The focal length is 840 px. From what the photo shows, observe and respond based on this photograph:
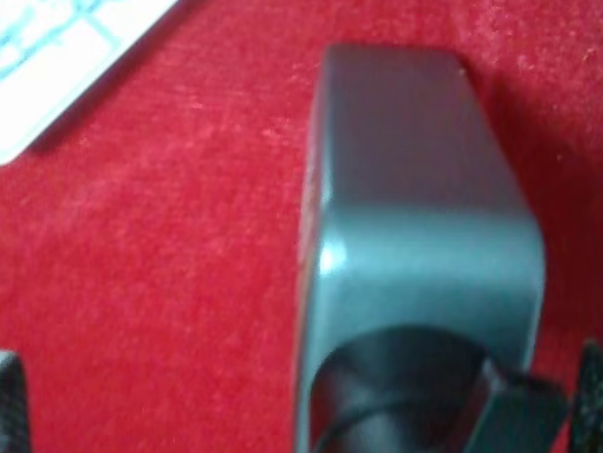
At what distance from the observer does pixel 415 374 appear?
119 mm

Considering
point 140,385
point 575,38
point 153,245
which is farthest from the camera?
point 140,385

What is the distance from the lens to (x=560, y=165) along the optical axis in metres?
0.225

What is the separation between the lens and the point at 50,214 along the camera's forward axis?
0.769 ft

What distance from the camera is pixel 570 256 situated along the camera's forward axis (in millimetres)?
238

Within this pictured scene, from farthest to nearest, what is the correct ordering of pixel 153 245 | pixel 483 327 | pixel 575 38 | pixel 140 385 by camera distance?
1. pixel 140 385
2. pixel 153 245
3. pixel 575 38
4. pixel 483 327

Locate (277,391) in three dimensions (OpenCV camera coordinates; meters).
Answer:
(-0.007, 0.051, 0.262)

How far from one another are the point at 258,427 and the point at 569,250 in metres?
0.109

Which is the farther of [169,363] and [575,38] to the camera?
[169,363]

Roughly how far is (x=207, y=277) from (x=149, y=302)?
0.020 metres

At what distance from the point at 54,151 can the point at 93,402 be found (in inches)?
3.36

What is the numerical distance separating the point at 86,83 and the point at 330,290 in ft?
0.359

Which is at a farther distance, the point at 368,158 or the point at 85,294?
the point at 85,294

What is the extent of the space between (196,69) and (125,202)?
44mm

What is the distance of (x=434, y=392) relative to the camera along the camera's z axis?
0.116m

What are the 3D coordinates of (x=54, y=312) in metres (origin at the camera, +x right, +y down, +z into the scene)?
(-0.073, 0.026, 0.251)

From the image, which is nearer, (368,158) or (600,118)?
(368,158)

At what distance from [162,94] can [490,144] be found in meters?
0.097

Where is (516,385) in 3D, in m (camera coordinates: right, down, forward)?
(0.024, 0.018, 0.098)

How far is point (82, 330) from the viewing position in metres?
0.253

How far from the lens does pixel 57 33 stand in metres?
0.200

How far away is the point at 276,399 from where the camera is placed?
0.264 metres

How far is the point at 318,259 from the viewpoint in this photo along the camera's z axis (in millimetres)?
126
